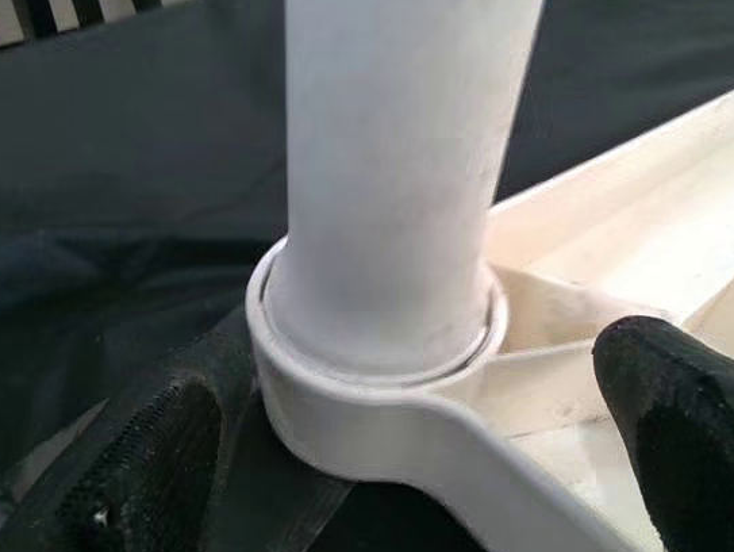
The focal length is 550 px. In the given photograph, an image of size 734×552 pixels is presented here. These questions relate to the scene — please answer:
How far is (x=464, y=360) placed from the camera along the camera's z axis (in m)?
0.11

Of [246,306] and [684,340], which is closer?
[684,340]

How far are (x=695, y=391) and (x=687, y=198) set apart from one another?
20.2 centimetres

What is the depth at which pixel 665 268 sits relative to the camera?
0.665 feet

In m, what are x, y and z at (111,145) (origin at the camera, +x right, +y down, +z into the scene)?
(-0.105, -0.054, 0.228)

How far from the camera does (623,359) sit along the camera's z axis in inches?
3.46

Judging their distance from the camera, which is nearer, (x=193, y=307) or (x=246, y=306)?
(x=246, y=306)

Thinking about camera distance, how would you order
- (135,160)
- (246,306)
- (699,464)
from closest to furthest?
(699,464) → (246,306) → (135,160)

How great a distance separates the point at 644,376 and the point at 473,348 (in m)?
0.04

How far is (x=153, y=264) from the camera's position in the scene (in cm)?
18.7

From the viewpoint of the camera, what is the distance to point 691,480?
0.07 metres

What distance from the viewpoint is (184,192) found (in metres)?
0.21

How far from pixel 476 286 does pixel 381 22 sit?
5.5 cm

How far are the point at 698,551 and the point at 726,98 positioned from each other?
25.7 centimetres

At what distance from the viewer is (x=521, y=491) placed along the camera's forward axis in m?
0.10

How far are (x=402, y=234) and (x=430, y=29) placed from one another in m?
0.03

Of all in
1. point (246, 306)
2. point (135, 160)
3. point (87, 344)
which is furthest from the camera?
point (135, 160)

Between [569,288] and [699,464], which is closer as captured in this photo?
[699,464]

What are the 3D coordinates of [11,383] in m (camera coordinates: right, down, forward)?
(-0.094, 0.028, 0.146)

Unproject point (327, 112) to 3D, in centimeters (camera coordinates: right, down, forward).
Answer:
(-0.6, -2.4, 8.0)

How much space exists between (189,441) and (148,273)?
0.12m

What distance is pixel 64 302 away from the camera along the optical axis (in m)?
0.17

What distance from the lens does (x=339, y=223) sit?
0.295ft
